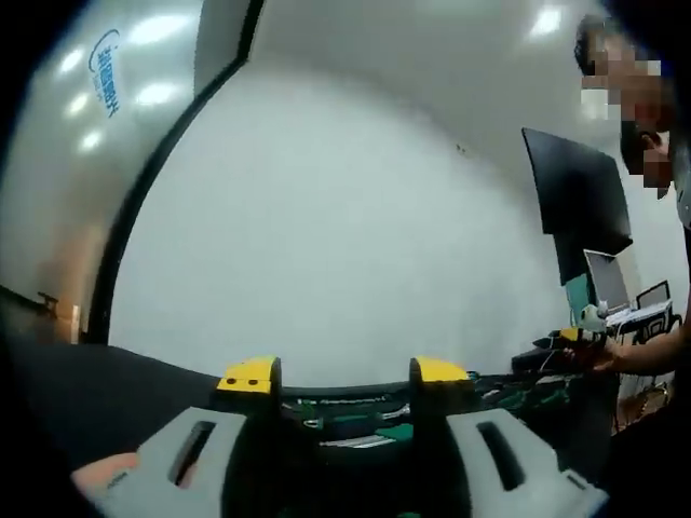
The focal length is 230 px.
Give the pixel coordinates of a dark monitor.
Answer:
[578,200]

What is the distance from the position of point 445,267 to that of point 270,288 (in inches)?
30.02

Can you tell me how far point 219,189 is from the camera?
66.1 cm

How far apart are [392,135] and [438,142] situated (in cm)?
46.0

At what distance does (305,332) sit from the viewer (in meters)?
0.651

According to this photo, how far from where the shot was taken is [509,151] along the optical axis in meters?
1.542

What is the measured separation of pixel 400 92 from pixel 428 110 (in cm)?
26.8

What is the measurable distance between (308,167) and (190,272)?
0.576 meters

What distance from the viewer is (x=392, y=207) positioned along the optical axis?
0.959 m

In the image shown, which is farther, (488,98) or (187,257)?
(488,98)

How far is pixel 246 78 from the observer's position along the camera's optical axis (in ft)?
2.843

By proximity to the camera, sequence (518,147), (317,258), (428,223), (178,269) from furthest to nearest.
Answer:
(518,147) > (428,223) > (317,258) > (178,269)

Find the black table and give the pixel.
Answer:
[86,394]

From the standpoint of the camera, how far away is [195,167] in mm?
638

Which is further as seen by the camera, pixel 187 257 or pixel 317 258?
pixel 317 258

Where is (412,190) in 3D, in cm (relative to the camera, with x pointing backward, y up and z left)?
(-105.7, 33.7, -31.0)

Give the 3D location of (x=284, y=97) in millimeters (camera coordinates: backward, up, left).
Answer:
(-918, 823, 332)

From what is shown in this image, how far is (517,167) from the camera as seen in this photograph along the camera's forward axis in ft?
5.485

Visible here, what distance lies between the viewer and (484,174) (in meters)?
1.572
